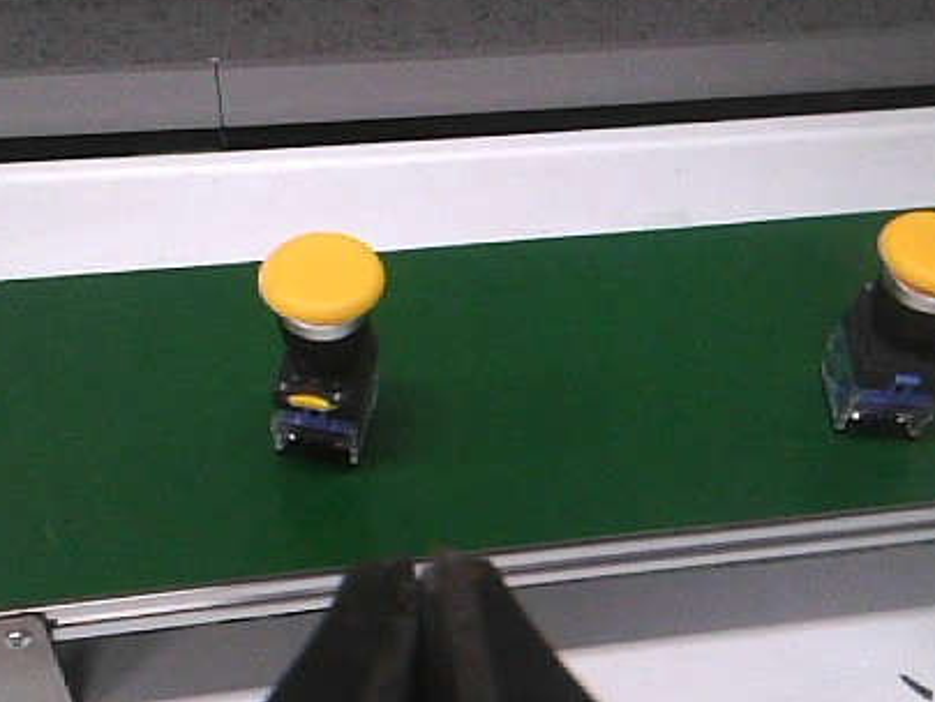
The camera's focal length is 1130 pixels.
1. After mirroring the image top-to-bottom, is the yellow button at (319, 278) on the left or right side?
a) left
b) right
a
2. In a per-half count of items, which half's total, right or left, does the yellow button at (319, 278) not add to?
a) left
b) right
b
